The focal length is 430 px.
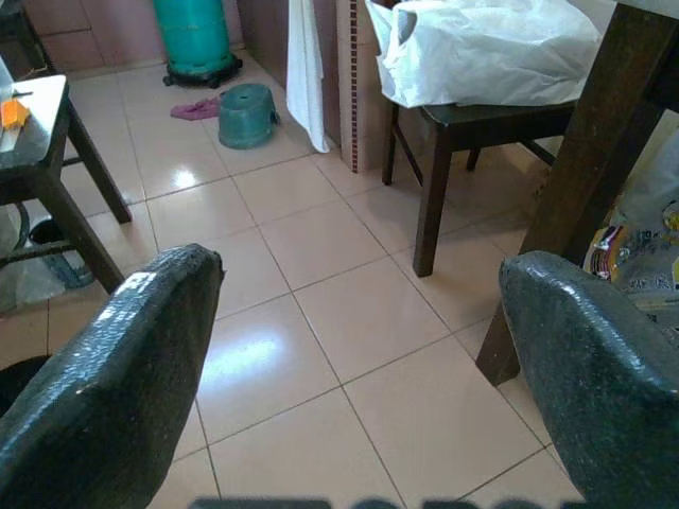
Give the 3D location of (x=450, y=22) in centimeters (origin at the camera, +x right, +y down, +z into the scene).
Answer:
(19.0, -39.2, 74.5)

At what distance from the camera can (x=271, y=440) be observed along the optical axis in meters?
0.809

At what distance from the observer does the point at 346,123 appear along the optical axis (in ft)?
4.212

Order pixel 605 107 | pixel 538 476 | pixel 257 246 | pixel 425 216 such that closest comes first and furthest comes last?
pixel 605 107 → pixel 538 476 → pixel 425 216 → pixel 257 246

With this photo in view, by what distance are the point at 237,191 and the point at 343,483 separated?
34.19 inches

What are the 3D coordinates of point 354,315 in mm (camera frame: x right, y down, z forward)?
(33, 151, 984)

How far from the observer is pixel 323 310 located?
999 millimetres

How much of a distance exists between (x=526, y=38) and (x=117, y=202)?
3.458 ft

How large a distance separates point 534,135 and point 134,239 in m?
1.026

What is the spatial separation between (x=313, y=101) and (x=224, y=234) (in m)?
0.490

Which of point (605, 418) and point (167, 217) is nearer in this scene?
point (605, 418)

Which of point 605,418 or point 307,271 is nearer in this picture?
point 605,418

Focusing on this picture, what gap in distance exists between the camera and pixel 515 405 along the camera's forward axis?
836mm

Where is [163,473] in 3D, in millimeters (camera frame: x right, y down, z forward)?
(-30, 38, 73)

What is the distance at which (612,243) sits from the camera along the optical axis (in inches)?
35.30

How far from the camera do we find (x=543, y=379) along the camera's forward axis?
0.273ft

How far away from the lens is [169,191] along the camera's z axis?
1.324m

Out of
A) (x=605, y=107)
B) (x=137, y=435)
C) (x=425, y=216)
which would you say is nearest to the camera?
(x=137, y=435)

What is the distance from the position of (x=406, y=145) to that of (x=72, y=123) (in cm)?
78.9

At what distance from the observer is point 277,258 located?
111.3cm

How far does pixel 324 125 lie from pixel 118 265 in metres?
0.778

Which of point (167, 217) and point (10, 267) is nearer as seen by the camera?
point (10, 267)

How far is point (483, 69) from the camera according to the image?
2.508 ft
